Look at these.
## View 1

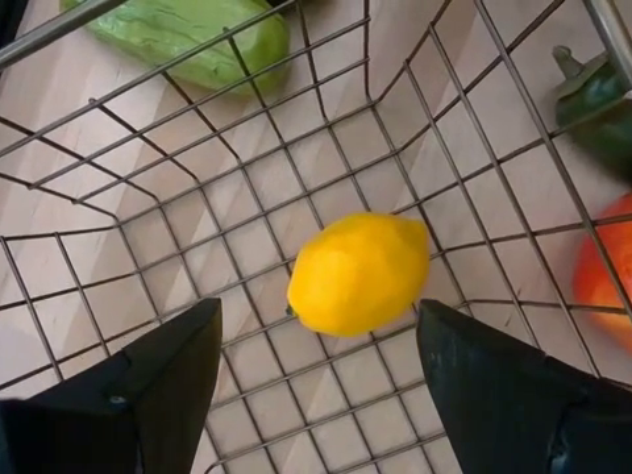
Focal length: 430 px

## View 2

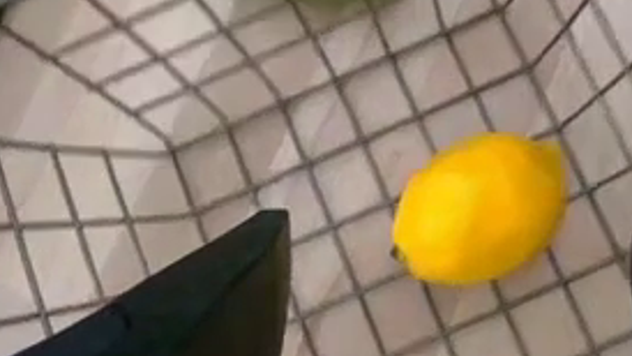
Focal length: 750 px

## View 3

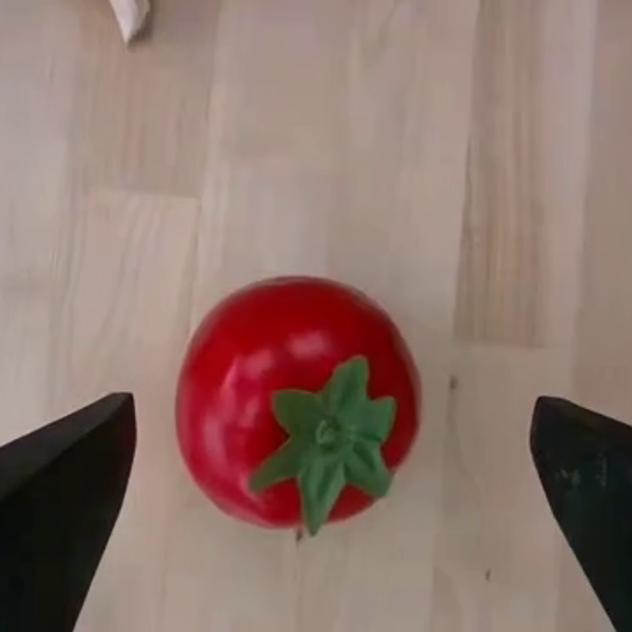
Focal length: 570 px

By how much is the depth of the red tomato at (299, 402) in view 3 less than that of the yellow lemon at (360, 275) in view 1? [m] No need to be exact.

0.05 metres

